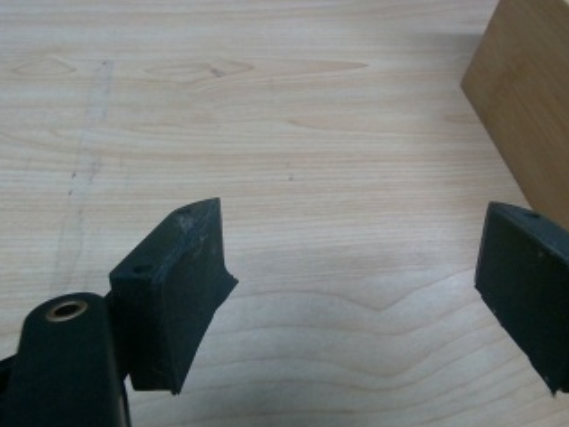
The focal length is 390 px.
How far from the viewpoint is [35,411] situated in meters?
0.05

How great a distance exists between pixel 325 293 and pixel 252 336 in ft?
0.11

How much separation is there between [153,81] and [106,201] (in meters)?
0.09

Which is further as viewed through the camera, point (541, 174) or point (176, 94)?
point (176, 94)

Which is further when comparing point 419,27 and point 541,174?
point 419,27

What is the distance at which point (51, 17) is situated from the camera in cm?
26.4

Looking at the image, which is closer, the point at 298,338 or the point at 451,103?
the point at 298,338

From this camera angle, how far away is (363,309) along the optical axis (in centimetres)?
15.1

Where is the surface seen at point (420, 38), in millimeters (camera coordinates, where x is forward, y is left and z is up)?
(269, -97, 124)

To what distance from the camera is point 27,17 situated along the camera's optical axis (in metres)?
0.26

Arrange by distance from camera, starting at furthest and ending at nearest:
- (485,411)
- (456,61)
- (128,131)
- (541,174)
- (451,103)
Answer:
(456,61)
(451,103)
(128,131)
(541,174)
(485,411)

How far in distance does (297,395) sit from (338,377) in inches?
0.62

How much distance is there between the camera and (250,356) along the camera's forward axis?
0.14 meters

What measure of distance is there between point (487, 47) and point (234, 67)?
0.481ft

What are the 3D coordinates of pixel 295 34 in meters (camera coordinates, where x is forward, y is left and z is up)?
(0.263, -0.008, 0.121)

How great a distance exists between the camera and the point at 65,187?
184 millimetres

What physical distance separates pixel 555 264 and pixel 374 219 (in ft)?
0.35

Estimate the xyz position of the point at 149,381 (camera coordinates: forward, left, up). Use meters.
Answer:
(0.074, 0.025, -0.031)

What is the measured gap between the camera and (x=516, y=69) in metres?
0.19

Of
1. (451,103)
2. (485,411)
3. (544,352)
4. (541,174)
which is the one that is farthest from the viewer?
(451,103)

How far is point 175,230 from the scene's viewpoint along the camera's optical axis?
0.278 ft

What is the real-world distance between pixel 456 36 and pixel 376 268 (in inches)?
8.14

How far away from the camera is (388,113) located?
0.721 feet
